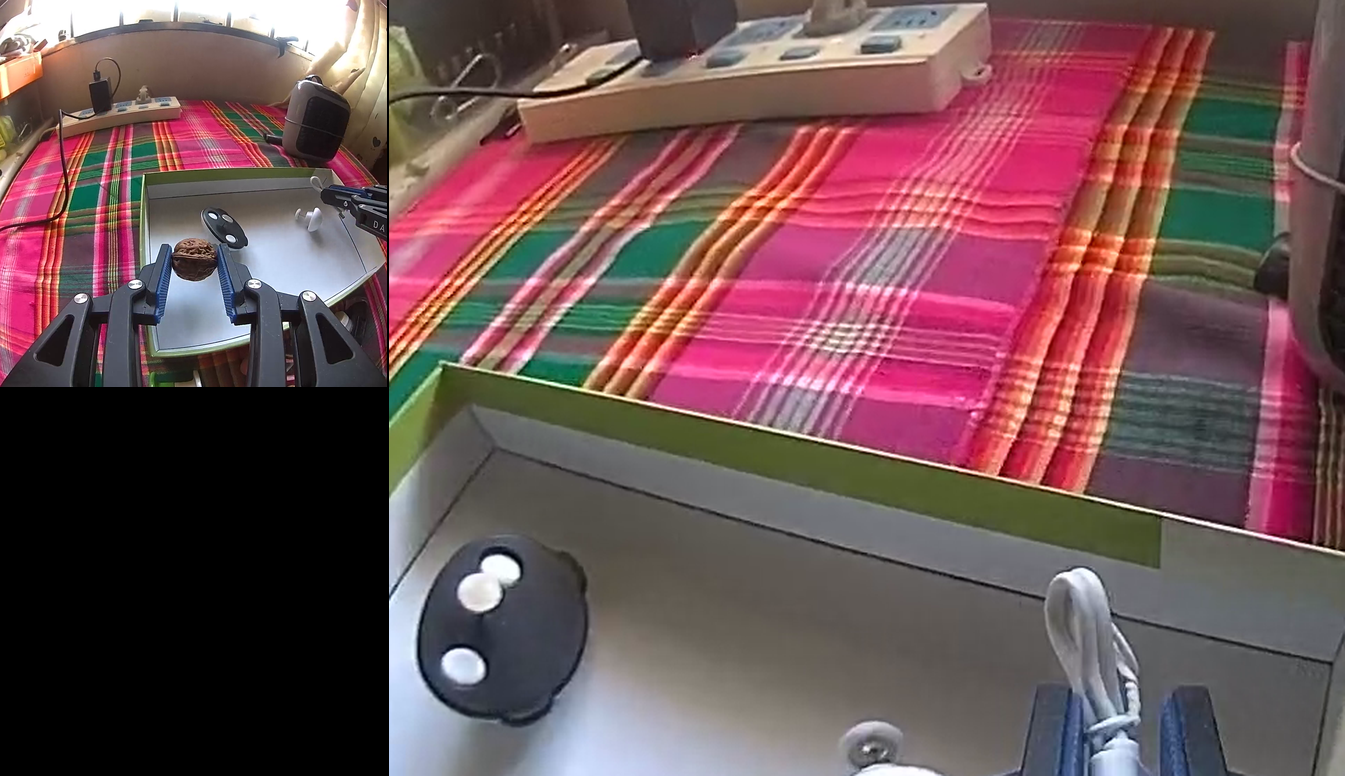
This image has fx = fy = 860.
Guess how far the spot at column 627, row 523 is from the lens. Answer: Roughly 21.0 centimetres from the viewpoint.
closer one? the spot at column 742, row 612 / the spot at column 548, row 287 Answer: The spot at column 742, row 612, by the look of it.
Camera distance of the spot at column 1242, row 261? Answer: 23.6 centimetres or so.
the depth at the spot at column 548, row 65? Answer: 58.7 centimetres, roughly.
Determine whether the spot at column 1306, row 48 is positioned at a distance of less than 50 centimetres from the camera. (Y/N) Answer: Y
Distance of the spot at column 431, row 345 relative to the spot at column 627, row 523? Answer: Approximately 16.3 centimetres.
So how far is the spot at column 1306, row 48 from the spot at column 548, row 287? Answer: Estimated: 35.0 centimetres.
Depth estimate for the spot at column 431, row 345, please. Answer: 31.2 centimetres or so.
